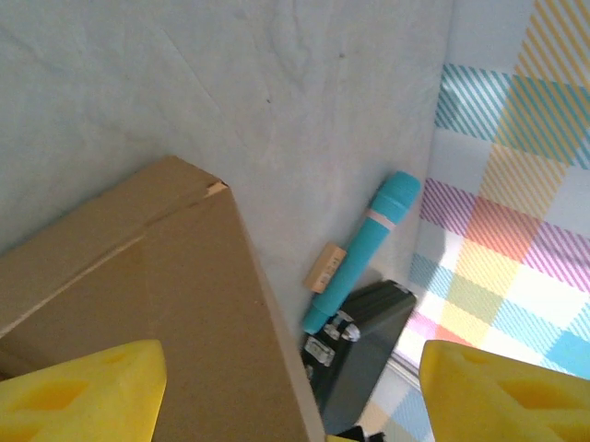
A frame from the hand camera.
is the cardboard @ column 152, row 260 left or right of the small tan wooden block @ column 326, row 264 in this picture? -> left
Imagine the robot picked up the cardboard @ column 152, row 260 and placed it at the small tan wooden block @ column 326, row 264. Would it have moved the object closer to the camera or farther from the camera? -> farther
